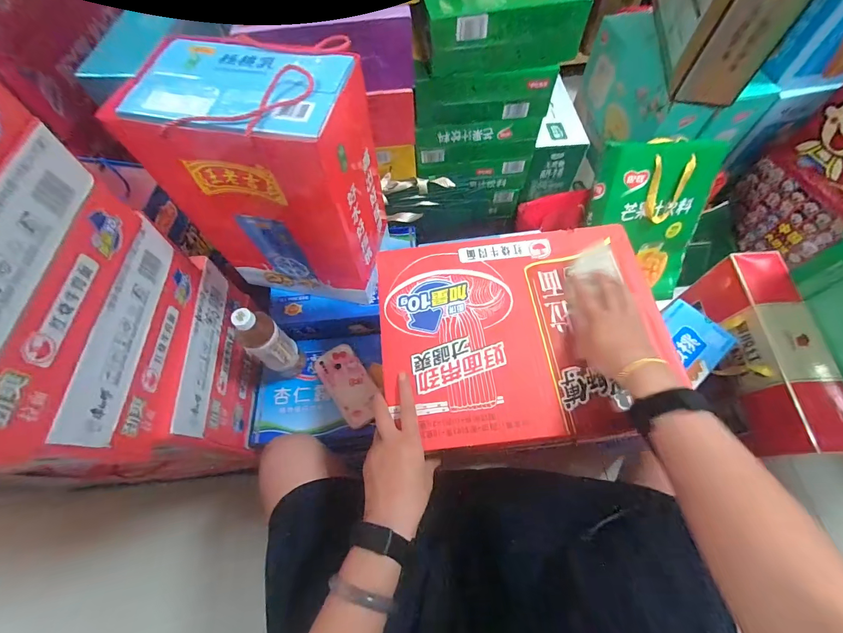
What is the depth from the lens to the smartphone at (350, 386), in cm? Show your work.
Edge pixels: (327, 351), (371, 422)
Physical size across the view ≈ 16.2 cm
Size in pixels = √((371 − 327)² + (422 − 351)²) = 84 px
Focal length ≈ 360 px
Depth = focal length × physical size / size in pixels = 360 × 16.2 / 84 = 69.4 cm
